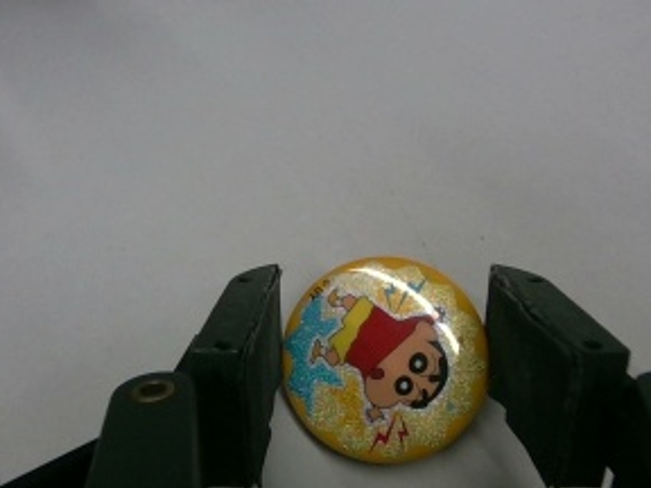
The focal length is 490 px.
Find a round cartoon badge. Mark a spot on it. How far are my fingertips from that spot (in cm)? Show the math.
Where the fingertips would meet: pixel (379, 299), depth ≈ 11.2 cm
Round cartoon badge: pixel (385, 346), depth ≈ 8.7 cm
Ahead = object depth - fingertip depth = 8.7 - 11.2 = -2.5 cm
Right of the fingertips ≈ -0.1 cm
Down from the fingertips ≈ 0.7 cm
Distance = √(ahead² + right² + down²) = √((-2.5)² + (-0.1)² + 0.7²) = 2.6 cm
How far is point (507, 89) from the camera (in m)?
0.16
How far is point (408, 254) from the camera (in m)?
0.13
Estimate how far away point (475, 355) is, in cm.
8.8
